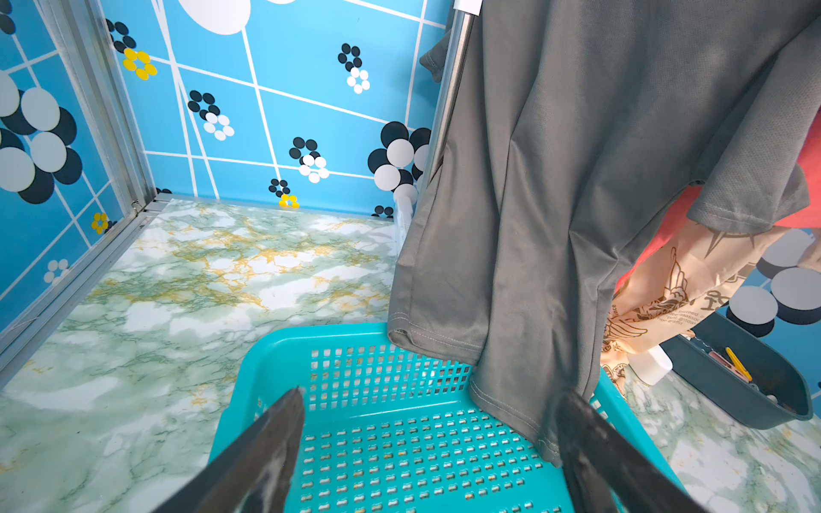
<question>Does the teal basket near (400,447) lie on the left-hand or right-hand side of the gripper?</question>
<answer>left</answer>
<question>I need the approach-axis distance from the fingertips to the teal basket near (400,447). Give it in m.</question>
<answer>0.117</answer>
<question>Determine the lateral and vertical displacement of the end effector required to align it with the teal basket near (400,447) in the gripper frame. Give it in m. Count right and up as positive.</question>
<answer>-0.025, -0.234</answer>
